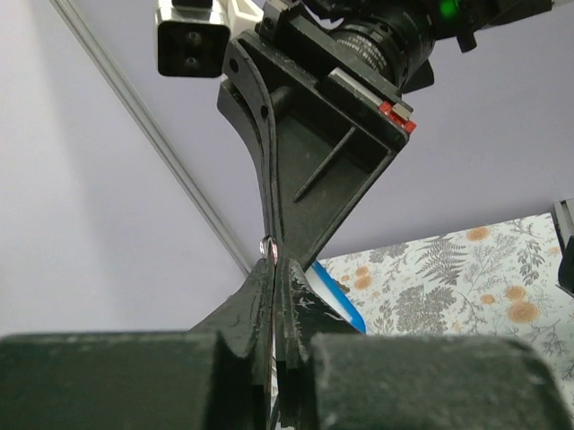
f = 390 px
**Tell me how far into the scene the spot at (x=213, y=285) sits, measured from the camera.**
It's roughly 98.4 cm from the lens.

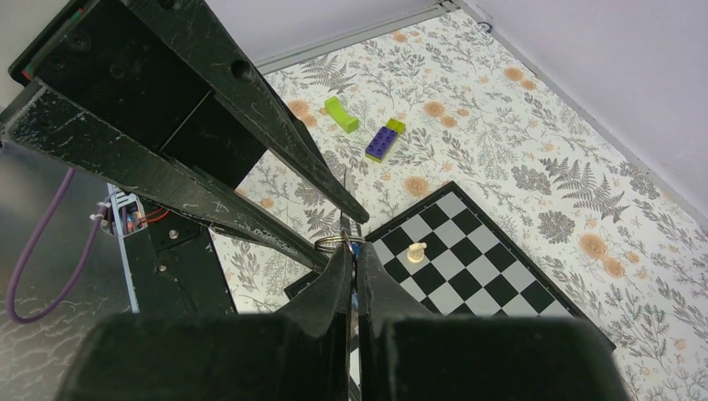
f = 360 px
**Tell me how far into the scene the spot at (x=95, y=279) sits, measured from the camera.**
It's roughly 52.7 cm from the lens.

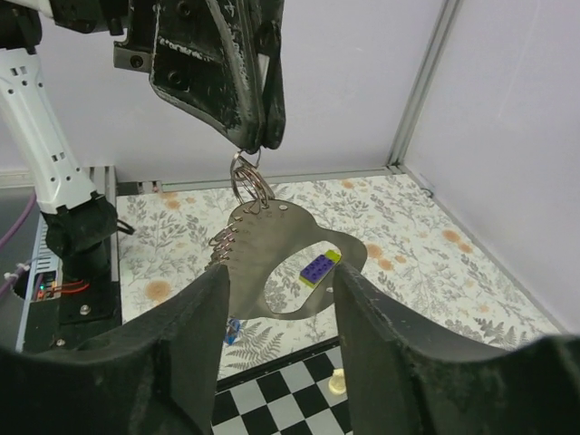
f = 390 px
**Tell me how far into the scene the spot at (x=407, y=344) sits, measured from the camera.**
It's roughly 7.3 cm from the lens.

